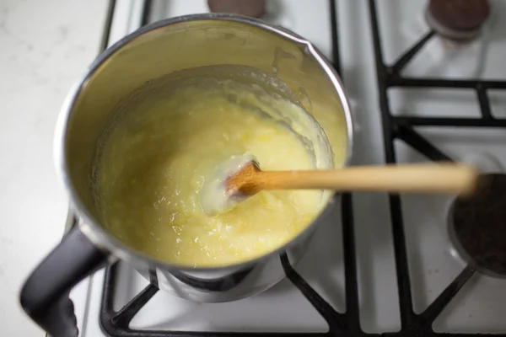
Prompt: Give me the width of the yellow custard batter, please.
(A) 0.27 meters
(B) 0.15 meters
(C) 0.08 meters
Response: B

Prompt: Determine whether the saucepan rim is narrower than 0.45 meters.
(A) Yes
(B) No
Response: A

Prompt: So which is further, the saucepan rim or the wooden spoon?
(A) the wooden spoon
(B) the saucepan rim
Response: B

